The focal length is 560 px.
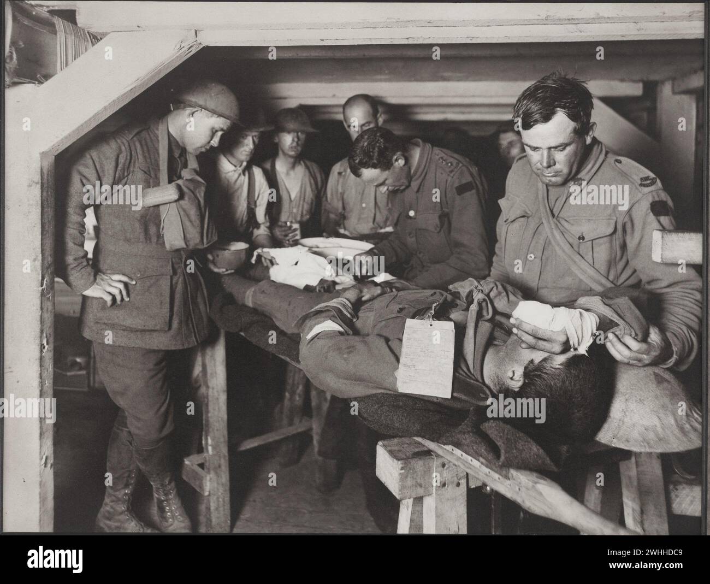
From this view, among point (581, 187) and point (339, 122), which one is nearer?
point (581, 187)

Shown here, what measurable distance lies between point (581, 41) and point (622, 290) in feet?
3.89

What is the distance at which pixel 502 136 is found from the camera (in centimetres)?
384

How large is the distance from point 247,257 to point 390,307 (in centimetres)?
125

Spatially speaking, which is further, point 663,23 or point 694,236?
point 663,23

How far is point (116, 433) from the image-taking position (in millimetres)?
2869

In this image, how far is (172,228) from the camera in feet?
8.52

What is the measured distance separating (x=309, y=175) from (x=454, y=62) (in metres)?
1.10

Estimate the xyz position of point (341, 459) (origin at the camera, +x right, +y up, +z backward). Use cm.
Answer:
(-9, -110, -368)

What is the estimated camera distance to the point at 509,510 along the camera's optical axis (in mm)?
2684

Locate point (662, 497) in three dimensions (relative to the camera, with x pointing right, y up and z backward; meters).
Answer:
(1.05, -0.70, -1.91)

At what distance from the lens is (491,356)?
1.88 meters

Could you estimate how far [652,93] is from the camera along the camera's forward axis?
146 inches

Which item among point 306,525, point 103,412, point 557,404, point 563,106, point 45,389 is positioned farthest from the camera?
point 103,412

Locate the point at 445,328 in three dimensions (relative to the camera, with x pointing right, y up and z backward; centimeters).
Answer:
(30, -12, -186)

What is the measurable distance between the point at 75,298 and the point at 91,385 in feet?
2.73

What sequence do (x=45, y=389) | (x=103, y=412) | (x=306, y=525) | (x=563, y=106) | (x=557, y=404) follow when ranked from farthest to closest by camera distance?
(x=103, y=412) → (x=306, y=525) → (x=45, y=389) → (x=563, y=106) → (x=557, y=404)

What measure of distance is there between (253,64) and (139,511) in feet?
8.54

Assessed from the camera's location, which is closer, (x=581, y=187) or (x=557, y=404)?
(x=557, y=404)

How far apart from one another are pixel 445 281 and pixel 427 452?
3.43 ft

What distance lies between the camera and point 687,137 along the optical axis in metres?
3.37

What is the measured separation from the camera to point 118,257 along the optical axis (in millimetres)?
2615

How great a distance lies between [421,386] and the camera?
1.77 meters
